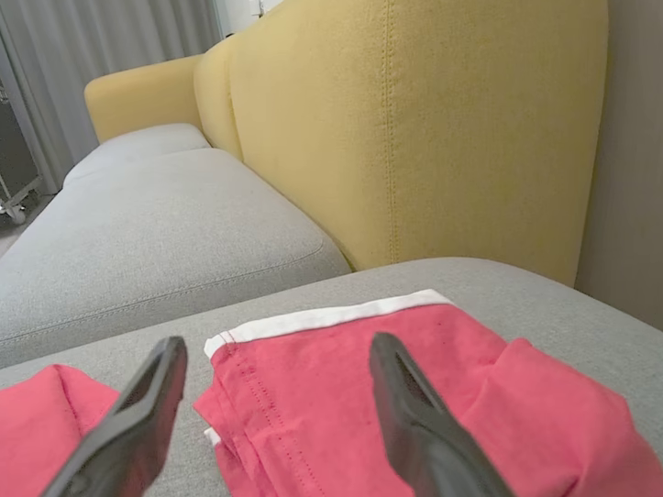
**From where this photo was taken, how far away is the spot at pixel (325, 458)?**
18.0 centimeters.

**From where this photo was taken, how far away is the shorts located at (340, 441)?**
18.8 centimeters.

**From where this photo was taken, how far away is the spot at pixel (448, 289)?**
41.1 centimeters.

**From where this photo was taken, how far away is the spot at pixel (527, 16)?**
53.2 centimeters.

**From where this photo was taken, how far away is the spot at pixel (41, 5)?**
289.0 centimeters.

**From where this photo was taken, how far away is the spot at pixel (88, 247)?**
64.4 centimeters.

